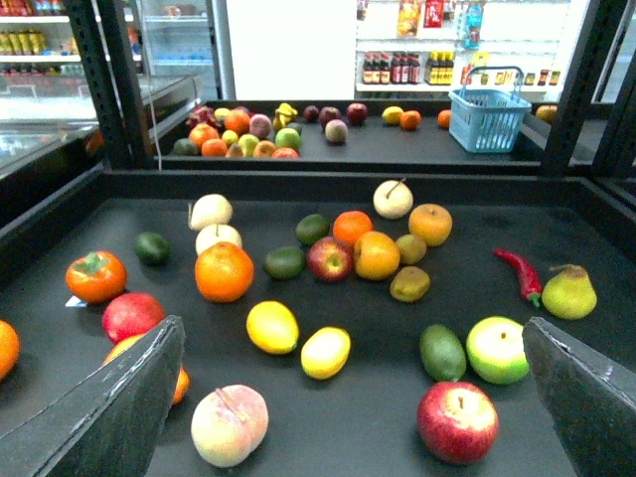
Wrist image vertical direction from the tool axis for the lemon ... down
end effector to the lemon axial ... 29.8 cm
